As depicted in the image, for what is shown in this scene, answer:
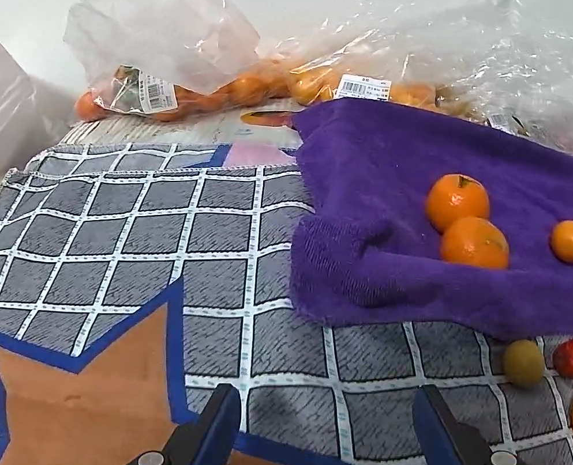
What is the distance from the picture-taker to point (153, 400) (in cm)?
13.3

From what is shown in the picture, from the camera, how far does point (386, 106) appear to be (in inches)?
11.91

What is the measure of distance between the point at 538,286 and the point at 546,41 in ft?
1.098

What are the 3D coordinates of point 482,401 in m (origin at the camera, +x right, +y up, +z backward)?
(0.092, -0.077, -0.135)

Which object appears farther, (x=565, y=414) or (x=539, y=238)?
(x=539, y=238)

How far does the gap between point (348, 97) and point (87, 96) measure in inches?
10.72

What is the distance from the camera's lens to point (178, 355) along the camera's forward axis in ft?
0.495

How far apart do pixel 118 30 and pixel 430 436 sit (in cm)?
31.5

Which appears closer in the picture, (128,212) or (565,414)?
(565,414)

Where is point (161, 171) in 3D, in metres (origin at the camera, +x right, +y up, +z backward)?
(-0.096, 0.049, -0.261)

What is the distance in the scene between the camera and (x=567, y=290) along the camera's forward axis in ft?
0.491

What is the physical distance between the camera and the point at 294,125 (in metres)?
0.323

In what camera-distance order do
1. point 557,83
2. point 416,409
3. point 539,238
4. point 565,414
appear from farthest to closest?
1. point 557,83
2. point 539,238
3. point 565,414
4. point 416,409

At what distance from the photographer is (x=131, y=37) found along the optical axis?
0.780ft

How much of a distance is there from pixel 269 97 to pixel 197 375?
33.0 cm

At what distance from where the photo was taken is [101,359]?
0.476ft

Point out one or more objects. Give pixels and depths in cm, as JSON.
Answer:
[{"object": "checked cloth", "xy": [112, 258], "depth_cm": 19.7}]

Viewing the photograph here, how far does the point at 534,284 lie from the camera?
149mm
